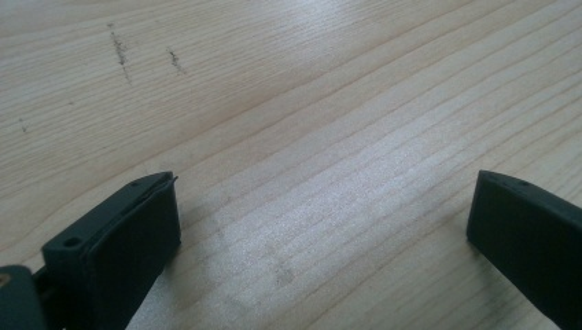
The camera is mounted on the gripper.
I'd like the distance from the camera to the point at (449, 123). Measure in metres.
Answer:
0.115 meters.
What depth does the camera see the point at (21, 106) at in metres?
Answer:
0.120 meters.
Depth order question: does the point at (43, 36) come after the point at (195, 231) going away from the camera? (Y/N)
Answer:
Y.
